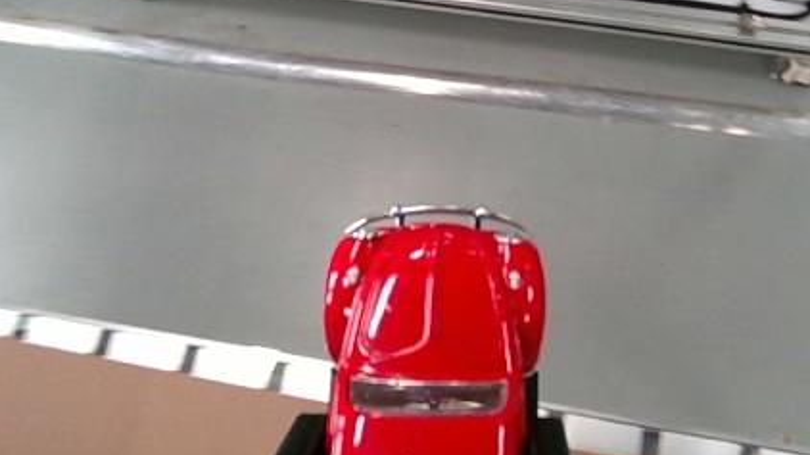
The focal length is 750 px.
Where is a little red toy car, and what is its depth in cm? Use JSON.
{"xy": [434, 290], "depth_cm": 14.3}
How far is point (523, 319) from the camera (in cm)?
14.9
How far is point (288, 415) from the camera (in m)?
0.311
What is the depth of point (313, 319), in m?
1.078
